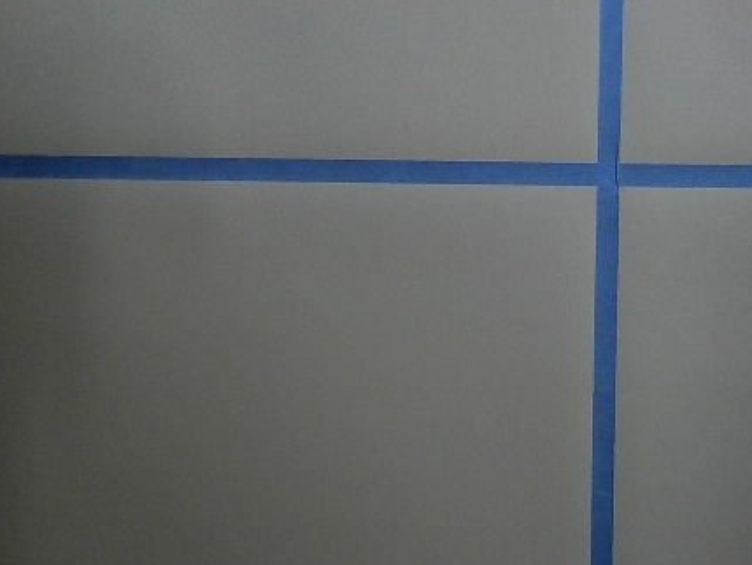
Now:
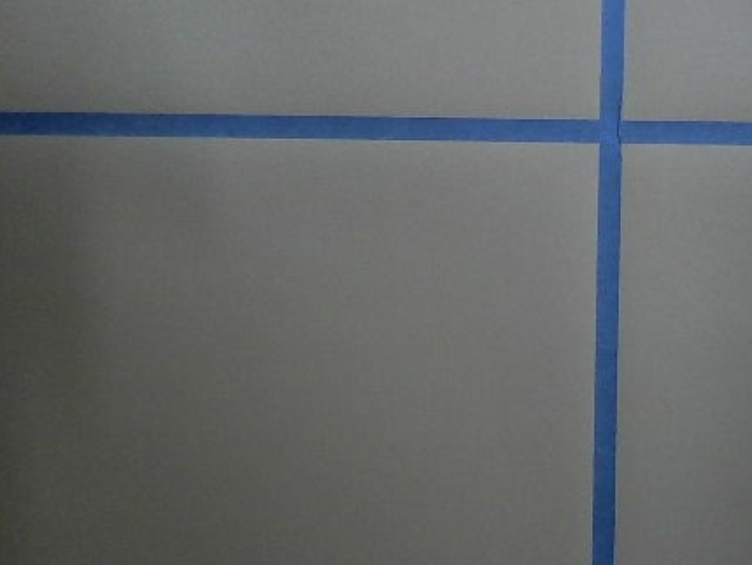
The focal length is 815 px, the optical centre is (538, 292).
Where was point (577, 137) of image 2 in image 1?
[575, 180]
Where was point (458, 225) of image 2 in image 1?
[456, 268]
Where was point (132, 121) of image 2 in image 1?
[130, 164]
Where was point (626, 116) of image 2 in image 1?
[624, 159]
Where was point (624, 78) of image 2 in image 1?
[622, 121]
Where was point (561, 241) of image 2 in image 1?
[559, 283]
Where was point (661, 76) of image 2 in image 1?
[659, 119]
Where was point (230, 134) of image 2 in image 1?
[228, 177]
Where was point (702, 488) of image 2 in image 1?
[699, 530]
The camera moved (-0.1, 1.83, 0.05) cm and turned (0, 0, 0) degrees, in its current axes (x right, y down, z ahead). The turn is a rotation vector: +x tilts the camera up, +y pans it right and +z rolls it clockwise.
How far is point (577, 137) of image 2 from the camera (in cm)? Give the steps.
In image 1: (575, 180)
Lens distortion: small
Without the rotation = (575, 180) rotated by (0, 0, 0) degrees = (575, 180)
Parallax in y = 180 − 137 = 43 px
Pixels from centre = 180 − 292 = -112 px
Depth = (focal length × move down − pixels from centre × move ahead) / parallax = (815 × 1.83 − (-112) × 0.05) / 43 = (1491.45 − (-5.6)) / 43 = 1497.05 / 43 = 34.8 cm
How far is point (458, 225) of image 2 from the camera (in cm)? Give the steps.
In image 1: (456, 268)
Lens distortion: small
Without the rotation = (456, 268) rotated by (0, 0, 0) degrees = (456, 268)
Parallax in y = 268 − 225 = 43 px
Pixels from centre = 268 − 292 = -24 px
Depth = (focal length × move down − pixels from centre × move ahead) / parallax = (815 × 1.83 − (-24) × 0.05) / 43 = (1491.45 − (-1.2)) / 43 = 1492.65 / 43 = 34.7 cm
